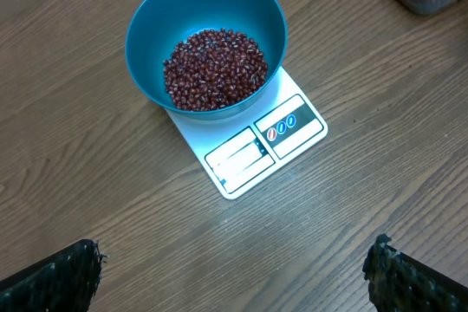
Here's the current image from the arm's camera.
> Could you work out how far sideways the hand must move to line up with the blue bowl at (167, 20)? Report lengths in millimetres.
Left by 83 millimetres
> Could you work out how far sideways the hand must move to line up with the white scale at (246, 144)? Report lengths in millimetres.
Right by 12 millimetres
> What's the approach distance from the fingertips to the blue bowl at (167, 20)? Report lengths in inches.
Approximately 11.8 inches
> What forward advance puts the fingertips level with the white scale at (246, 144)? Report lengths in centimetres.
Approximately 24.4 centimetres
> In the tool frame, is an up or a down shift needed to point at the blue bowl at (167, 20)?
Up
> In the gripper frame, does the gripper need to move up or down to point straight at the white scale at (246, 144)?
Down
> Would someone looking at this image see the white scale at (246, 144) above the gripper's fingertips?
Yes
